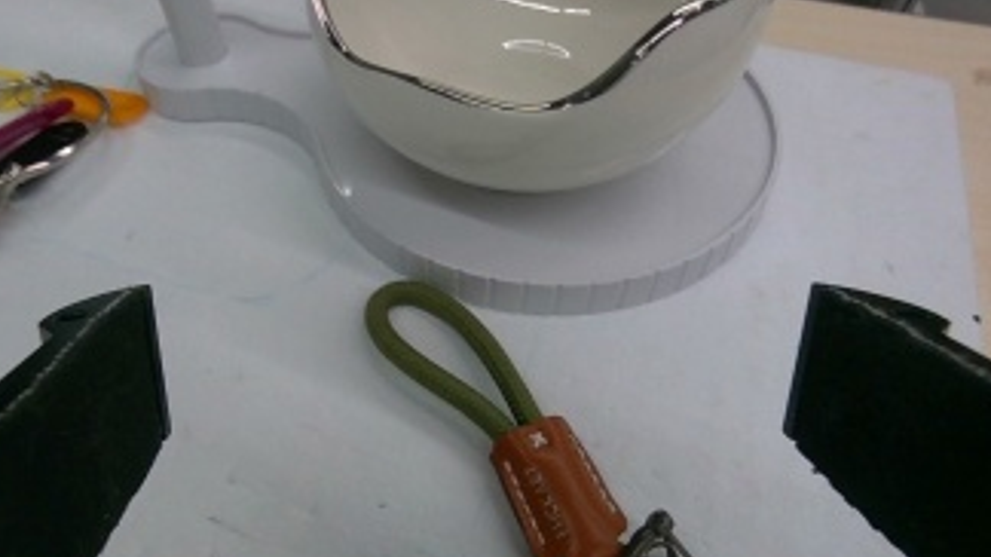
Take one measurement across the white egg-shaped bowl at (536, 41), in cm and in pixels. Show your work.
Real size ≈ 11.5 cm
Edges: (322, 55), (750, 55)
Size in pixels = 750 − 322 = 428 px
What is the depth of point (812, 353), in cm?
8.9
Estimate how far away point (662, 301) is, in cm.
21.2
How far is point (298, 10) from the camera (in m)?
0.318
